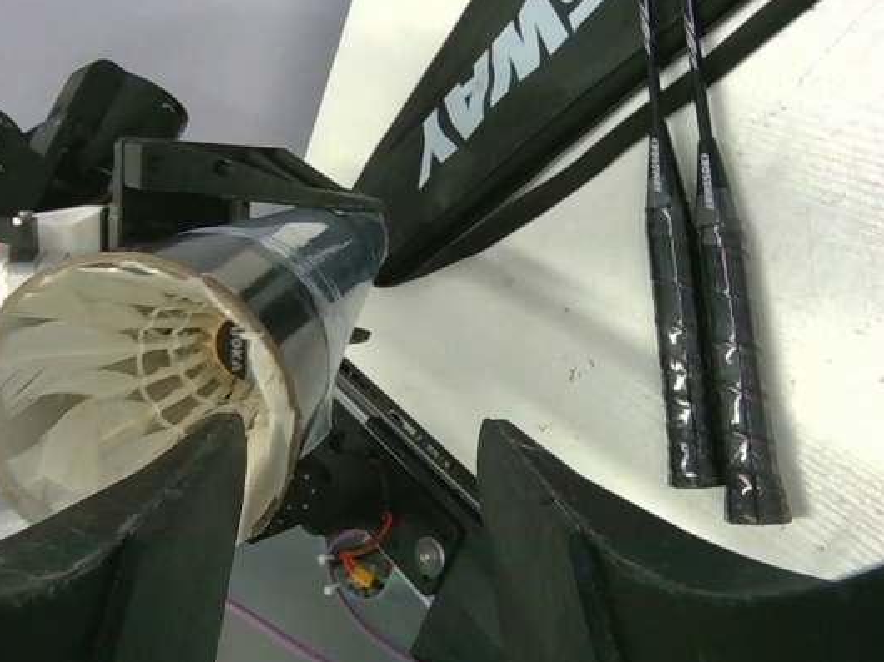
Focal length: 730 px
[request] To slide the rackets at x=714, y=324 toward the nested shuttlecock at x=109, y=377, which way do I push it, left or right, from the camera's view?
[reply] Left
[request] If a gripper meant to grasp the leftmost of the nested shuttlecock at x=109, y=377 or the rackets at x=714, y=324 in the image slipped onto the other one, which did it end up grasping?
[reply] The rackets
